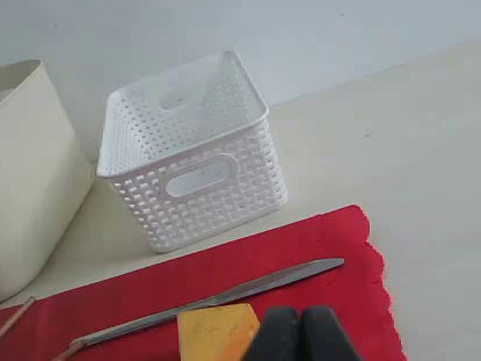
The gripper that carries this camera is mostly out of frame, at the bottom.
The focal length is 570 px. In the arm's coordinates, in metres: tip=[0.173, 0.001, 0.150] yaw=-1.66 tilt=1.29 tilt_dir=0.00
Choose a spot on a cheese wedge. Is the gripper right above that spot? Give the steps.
Cheese wedge: at (215, 343)
Where the gripper would land: below the image
Error right in the image ≈ -0.097 m
Error up in the image ≈ 0.140 m
Image right, in the arm's axes = (cos(yaw), sin(yaw)) = (cos(-1.66), sin(-1.66)) = (-0.089, -0.996)
Image up, in the arm's axes = (-sin(yaw), cos(yaw)) = (0.996, -0.089)
Move = error right * image right + error up * image up = -0.097 * (-0.089, -0.996) + 0.140 * (0.996, -0.089) = (0.148, 0.084) m
New position = tip + move = (0.173, 0.001) + (0.148, 0.084) = (0.321, 0.085) m
Length of the move = sqrt(0.148^2 + 0.084^2) = 0.170 m
Lined up (within 0.02 m)? 0.170 >= 0.02, so no
